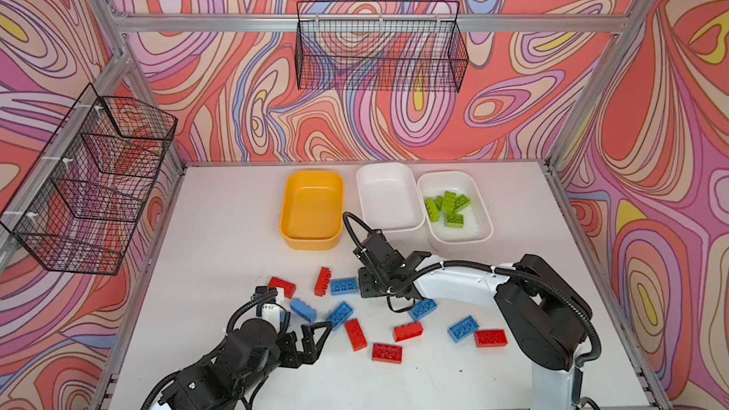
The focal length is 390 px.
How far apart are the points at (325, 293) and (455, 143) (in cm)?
63.5
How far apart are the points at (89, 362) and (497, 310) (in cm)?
84.5
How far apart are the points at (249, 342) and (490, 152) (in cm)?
99.8
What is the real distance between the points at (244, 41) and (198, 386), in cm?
79.4
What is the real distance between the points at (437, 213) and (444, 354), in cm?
37.7
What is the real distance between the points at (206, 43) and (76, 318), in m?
0.69
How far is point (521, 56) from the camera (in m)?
1.03
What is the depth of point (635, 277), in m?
0.93
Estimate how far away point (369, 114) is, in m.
1.17
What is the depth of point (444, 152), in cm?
125.4
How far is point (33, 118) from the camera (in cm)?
70.2
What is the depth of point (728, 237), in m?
0.69
